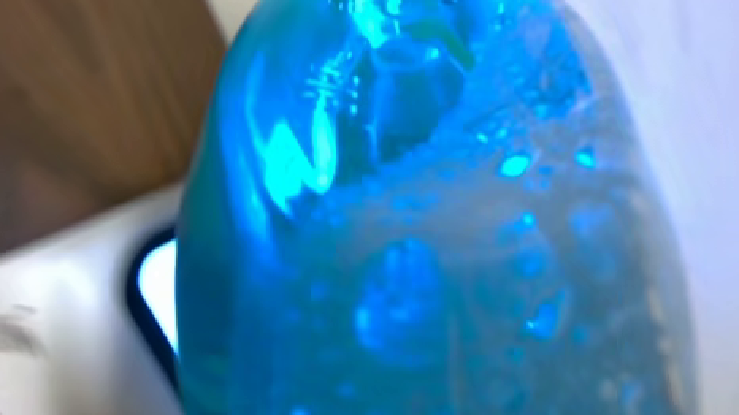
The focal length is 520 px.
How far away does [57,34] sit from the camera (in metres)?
0.188

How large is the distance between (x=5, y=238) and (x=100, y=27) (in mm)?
84

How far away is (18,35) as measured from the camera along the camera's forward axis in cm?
17.8

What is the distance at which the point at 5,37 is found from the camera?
17.5 cm

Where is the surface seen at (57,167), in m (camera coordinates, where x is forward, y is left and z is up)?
(0.181, 0.104, 0.013)

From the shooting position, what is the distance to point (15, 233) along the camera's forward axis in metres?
0.168

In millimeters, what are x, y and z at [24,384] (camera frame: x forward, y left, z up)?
(163, 106, -55)

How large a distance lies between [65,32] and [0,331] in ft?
0.337

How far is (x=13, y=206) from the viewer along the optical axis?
169mm

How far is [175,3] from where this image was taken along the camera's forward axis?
22.3 centimetres

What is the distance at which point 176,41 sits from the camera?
0.221 m

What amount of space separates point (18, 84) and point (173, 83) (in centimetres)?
5.5

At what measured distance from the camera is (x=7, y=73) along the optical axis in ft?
0.571

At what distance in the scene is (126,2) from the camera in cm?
20.7

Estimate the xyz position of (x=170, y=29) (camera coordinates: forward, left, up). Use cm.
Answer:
(22.0, 8.1, 7.3)
